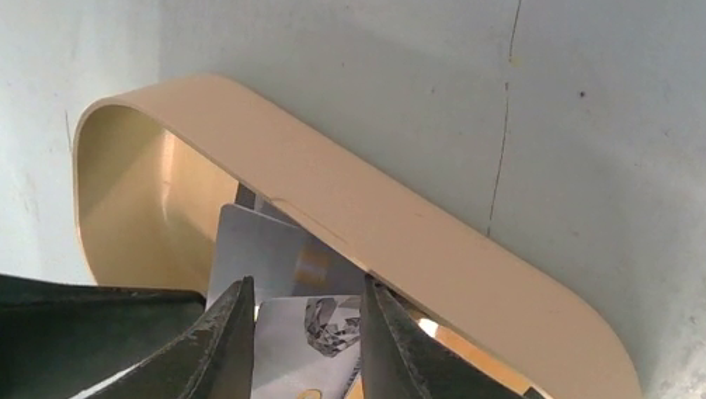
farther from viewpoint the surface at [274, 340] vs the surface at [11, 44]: the surface at [11, 44]
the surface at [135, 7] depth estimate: 21.7 cm
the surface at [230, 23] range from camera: 19.5 cm
